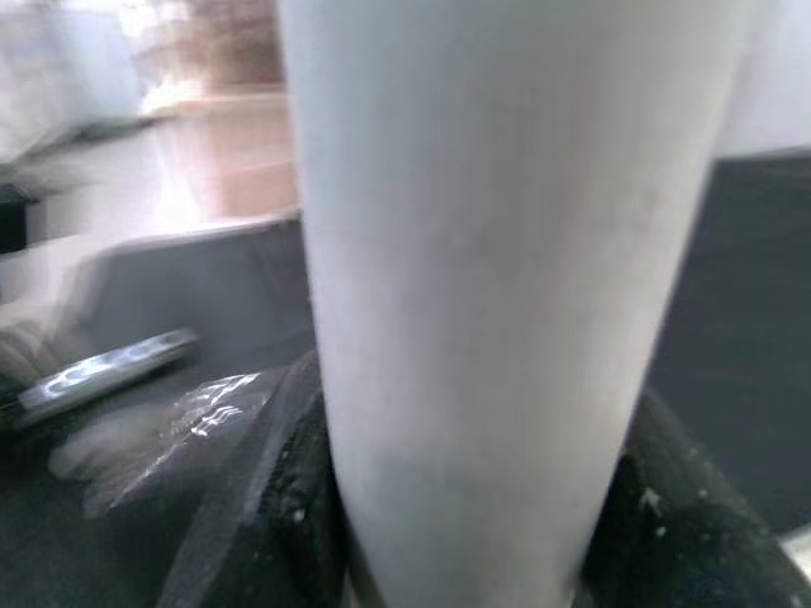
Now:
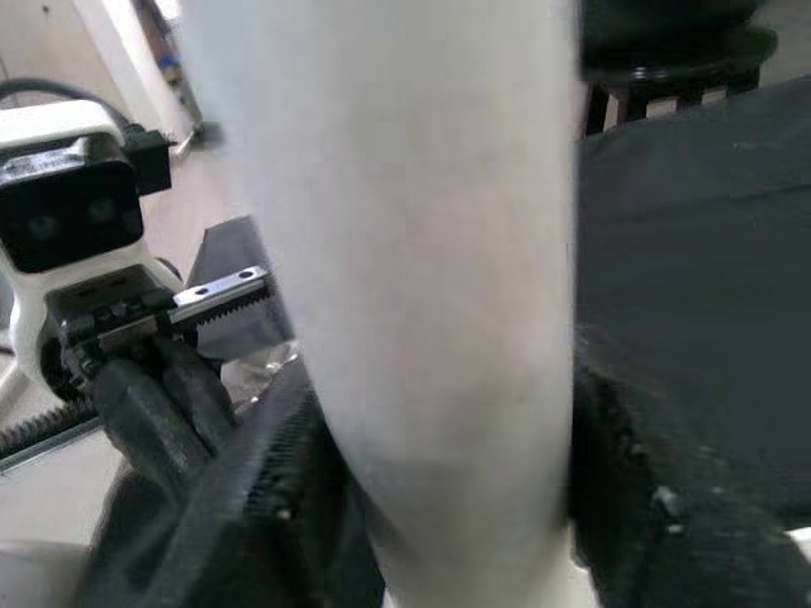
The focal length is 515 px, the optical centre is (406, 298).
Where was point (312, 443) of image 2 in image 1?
on the gripper
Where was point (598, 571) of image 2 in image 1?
on the gripper
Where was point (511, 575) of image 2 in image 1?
out of view
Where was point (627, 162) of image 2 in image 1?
hidden
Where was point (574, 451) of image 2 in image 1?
on the gripper
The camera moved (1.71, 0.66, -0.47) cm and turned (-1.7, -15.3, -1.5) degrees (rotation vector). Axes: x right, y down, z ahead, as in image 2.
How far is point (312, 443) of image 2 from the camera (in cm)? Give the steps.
Match in image 1: it moves with the camera, so can't triangulate
Depth ≈ 6.3 cm
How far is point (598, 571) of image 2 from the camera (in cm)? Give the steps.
Match in image 1: it moves with the camera, so can't triangulate
Depth ≈ 6.8 cm
